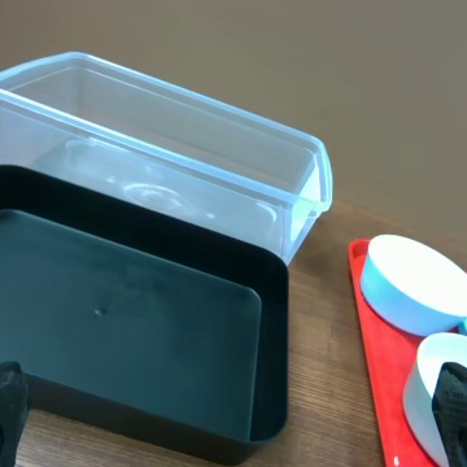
Robot self-check: advance 0.1 meters in gripper direction; still short of the red tray at (391, 345)?
=> Yep.
How far left or right should I steer the arm to line up with the red tray at (391, 345)? In metres, please. No need to be exact.
=> Right 0.15 meters.
